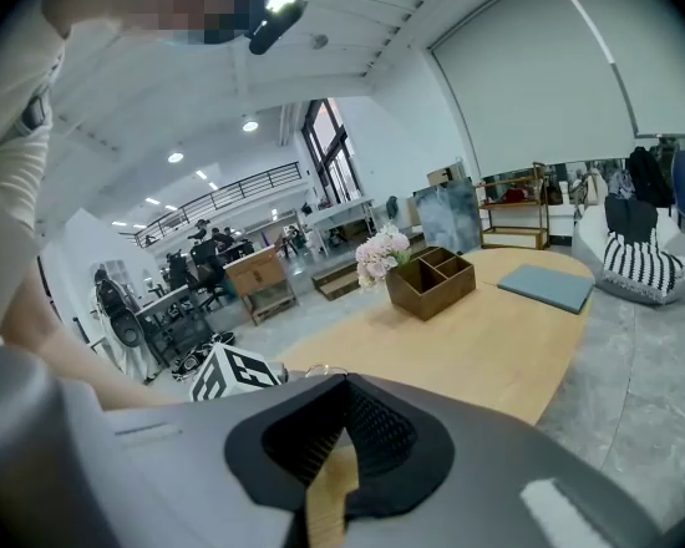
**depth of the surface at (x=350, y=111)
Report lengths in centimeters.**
About 292.0 centimeters

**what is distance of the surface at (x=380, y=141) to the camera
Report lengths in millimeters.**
About 2704 millimeters

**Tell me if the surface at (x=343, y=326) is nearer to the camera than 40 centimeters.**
No

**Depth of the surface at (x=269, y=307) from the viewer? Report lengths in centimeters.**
About 208.5 centimeters

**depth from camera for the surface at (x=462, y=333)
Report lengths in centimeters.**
About 32.7 centimeters

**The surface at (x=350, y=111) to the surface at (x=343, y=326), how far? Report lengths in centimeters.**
About 399.5 centimeters

